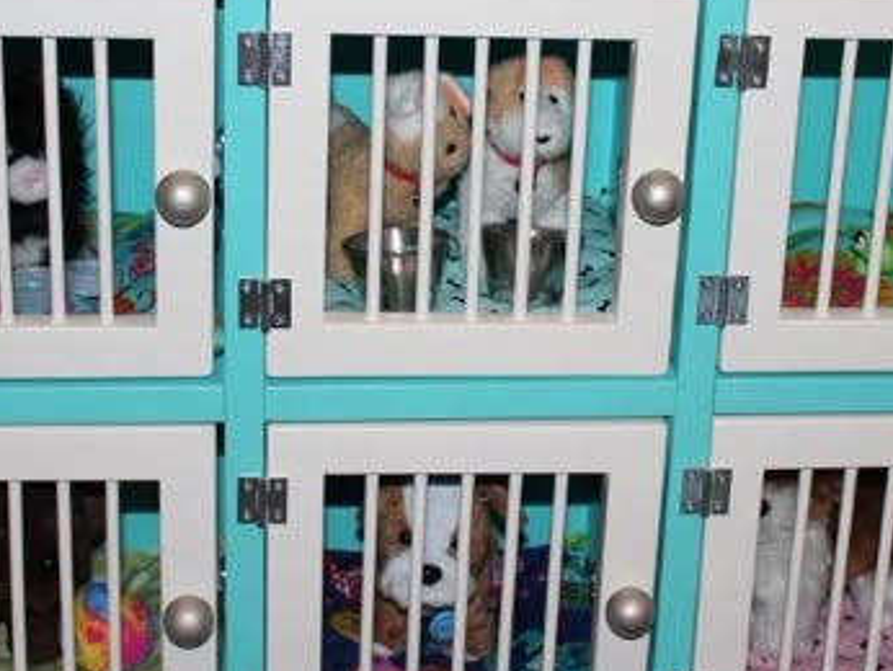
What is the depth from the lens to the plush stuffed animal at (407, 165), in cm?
142.5
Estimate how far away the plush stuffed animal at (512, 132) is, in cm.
141.6
